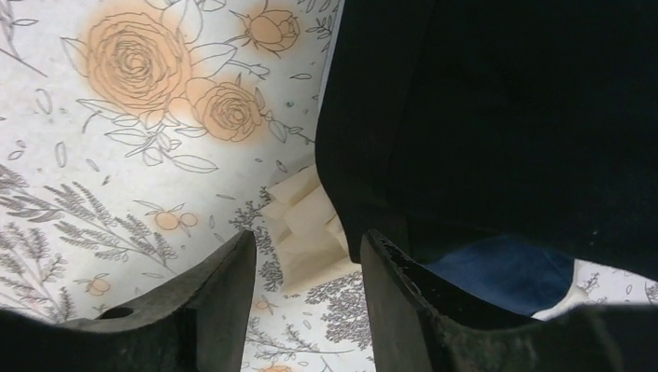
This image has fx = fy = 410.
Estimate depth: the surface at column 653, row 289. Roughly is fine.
27 centimetres
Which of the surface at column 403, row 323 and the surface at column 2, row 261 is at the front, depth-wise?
The surface at column 403, row 323
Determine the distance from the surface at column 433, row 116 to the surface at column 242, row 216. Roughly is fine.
11 centimetres
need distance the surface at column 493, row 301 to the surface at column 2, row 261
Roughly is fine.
25 centimetres
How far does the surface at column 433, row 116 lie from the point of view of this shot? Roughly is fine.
15 centimetres
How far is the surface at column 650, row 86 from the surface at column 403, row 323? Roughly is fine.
15 centimetres
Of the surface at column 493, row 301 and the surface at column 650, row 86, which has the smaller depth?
The surface at column 650, row 86
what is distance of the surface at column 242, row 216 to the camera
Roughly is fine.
20 centimetres
